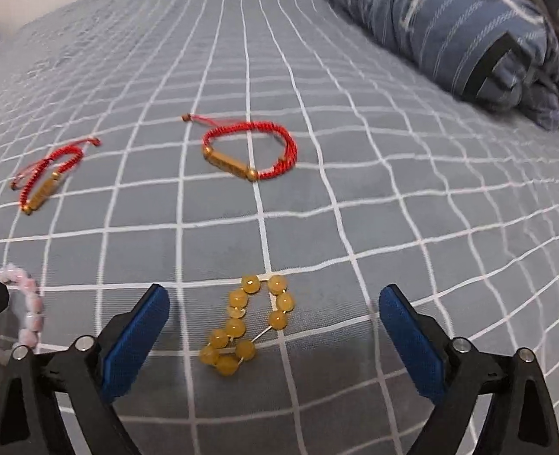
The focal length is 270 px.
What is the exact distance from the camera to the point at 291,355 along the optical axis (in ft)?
0.40

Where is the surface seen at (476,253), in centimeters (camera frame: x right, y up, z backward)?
(14.3, -2.1, -15.5)

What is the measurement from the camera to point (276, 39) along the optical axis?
365 mm

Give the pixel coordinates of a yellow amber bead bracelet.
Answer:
(248, 322)

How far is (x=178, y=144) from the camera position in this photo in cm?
18.8

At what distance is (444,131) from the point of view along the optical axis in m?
0.22

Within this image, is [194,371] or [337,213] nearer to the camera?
[194,371]

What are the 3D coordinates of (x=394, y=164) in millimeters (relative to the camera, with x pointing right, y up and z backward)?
(89, 48, -190)

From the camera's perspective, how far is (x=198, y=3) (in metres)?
0.50

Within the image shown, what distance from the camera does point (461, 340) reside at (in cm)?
6.8

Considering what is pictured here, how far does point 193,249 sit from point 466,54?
401mm

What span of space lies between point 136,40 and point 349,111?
440 millimetres

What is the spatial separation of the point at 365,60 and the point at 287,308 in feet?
1.27

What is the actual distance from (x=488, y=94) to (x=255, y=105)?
1.082 ft

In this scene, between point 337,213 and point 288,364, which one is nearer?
point 288,364

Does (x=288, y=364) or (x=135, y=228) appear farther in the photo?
(x=135, y=228)

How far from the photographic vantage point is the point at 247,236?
6.03 inches

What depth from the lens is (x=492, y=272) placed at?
0.482ft
